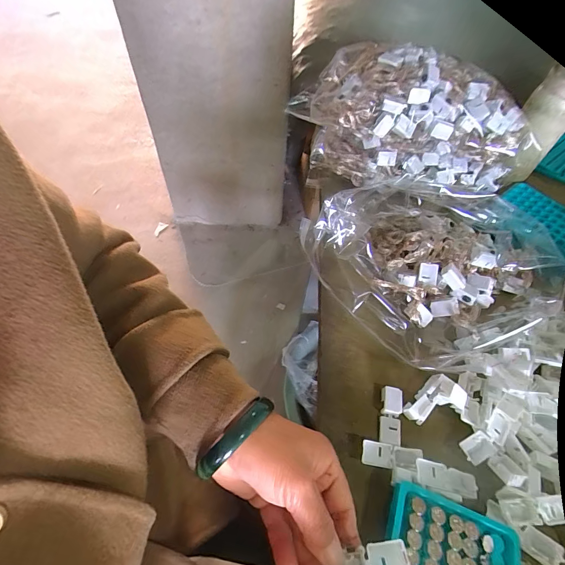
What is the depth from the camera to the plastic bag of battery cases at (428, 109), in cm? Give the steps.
Edge pixels: (286, 110), (528, 122)
True size across the line of sight ≈ 31.5 cm
Apparent size = √((528 - 286)² + (122 - 110)²) = 242 px
Focal length ≈ 330 px
Depth = focal length · true size / apparent size = 330 · 31.5 / 242 = 43.0 cm
